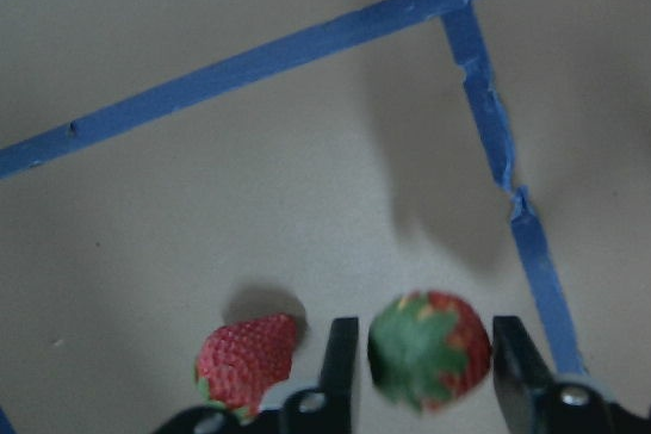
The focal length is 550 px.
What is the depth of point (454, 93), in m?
0.17
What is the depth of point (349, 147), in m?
0.18
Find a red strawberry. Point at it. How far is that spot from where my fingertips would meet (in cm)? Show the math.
Where the fingertips would meet: at (425, 350), depth ~ 16.0 cm
Red strawberry: at (427, 340), depth ~ 14.1 cm
Ahead = object depth - fingertip depth = 14.1 - 16.0 = -1.9 cm
Right of the fingertips ~ -0.1 cm
Down from the fingertips ~ -1.0 cm
Straight-line distance = sqrt(ahead**2 + right**2 + down**2) = sqrt((-1.9)**2 + (-0.1)**2 + (-1.0)**2) = 2.1 cm
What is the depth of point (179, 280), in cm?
20.2
